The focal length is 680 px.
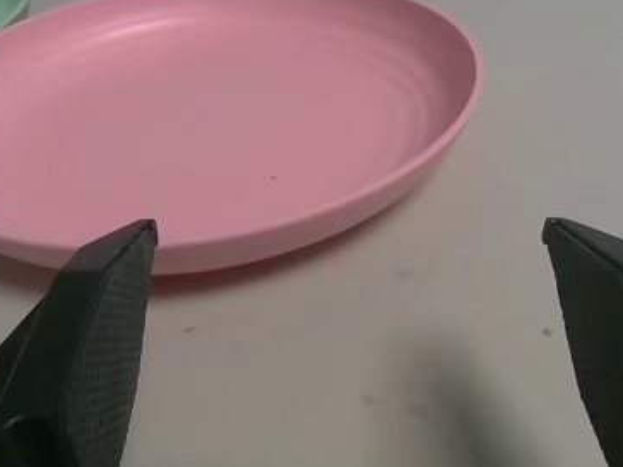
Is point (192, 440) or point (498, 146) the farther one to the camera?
point (498, 146)

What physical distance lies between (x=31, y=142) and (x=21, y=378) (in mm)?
182

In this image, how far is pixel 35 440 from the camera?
3.16 inches

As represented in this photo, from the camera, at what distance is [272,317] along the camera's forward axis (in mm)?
187

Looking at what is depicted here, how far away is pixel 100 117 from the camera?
0.860ft

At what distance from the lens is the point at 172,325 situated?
18.5cm

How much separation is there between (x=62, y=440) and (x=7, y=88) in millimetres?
217

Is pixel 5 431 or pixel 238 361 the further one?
pixel 238 361

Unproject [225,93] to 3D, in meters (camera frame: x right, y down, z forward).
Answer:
(-0.036, -0.058, 0.275)

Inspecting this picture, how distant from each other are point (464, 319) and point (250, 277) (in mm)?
61

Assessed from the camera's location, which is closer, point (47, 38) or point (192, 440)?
point (192, 440)

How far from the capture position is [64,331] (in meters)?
0.091

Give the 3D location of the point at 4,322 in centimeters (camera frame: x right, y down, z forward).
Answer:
(-8.5, 2.5, 18.6)

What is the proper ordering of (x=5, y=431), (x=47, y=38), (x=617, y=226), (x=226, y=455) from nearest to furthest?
(x=5, y=431)
(x=226, y=455)
(x=617, y=226)
(x=47, y=38)

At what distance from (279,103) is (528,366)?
145 millimetres

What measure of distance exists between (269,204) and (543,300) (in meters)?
0.088

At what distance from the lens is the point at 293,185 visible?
0.227m

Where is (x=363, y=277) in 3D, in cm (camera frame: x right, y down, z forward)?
(1.5, 1.3, 19.7)

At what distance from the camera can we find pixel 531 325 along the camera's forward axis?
0.182m

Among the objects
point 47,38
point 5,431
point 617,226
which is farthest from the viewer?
point 47,38

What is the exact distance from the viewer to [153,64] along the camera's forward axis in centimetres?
29.6

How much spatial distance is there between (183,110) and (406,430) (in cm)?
16.0

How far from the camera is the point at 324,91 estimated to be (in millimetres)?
273
